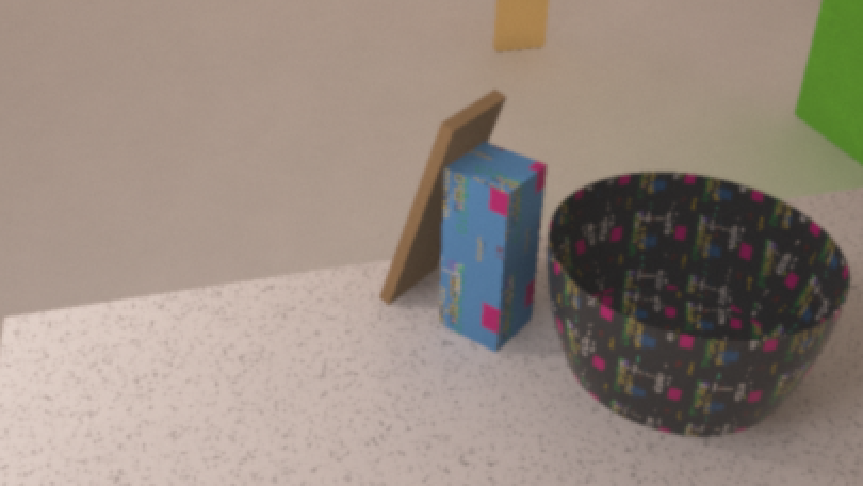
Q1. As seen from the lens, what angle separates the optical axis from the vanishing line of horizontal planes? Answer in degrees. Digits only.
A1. 35

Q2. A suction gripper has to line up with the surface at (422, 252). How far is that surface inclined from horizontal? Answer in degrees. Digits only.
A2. 73

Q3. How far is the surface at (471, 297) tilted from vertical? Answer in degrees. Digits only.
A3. 0

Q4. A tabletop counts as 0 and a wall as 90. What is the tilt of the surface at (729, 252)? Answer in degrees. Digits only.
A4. 77

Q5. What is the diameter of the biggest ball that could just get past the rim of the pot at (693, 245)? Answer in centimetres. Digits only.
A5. 25.4

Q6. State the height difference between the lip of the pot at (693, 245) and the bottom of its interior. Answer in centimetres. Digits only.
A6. 12.6

